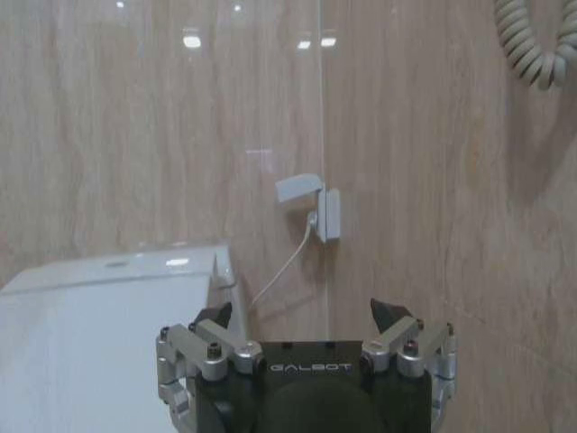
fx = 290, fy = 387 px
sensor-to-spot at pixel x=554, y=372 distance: 218 mm
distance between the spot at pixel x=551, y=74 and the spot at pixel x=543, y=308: 133 mm
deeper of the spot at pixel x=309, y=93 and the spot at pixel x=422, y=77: the spot at pixel x=309, y=93
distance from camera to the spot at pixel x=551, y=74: 179 mm
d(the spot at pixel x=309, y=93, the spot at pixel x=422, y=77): 459 mm
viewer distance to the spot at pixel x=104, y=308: 442 mm
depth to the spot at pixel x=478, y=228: 291 mm
